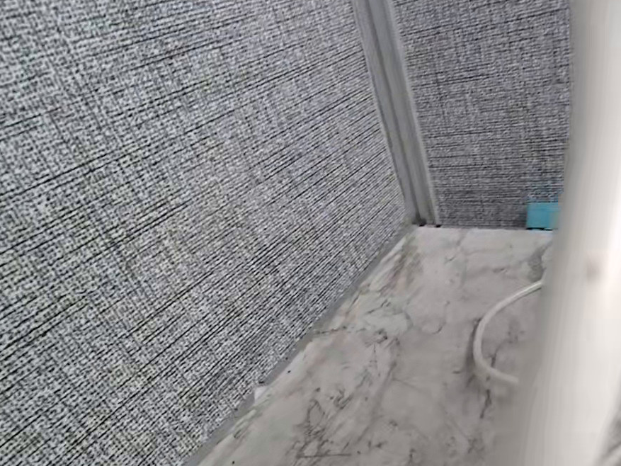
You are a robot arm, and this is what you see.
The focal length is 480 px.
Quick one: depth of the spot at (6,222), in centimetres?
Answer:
approximately 38.4 centimetres
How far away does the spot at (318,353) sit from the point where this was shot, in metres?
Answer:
approximately 0.490 metres
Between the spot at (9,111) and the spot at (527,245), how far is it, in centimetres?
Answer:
approximately 49.1 centimetres
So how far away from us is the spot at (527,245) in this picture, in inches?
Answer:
approximately 20.7 inches
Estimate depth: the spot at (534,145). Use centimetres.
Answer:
approximately 58.5 centimetres
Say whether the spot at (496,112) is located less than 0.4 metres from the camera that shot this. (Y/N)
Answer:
N
